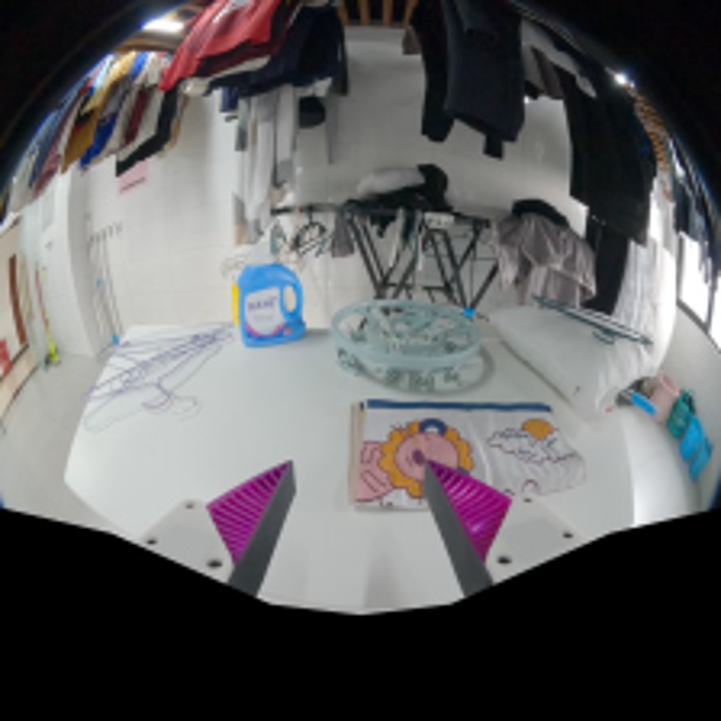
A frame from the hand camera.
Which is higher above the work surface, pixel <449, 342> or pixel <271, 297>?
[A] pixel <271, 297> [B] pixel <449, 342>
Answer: A
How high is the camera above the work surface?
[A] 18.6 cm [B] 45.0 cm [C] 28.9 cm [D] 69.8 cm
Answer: C
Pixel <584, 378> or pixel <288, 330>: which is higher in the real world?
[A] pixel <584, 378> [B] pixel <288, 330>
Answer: A
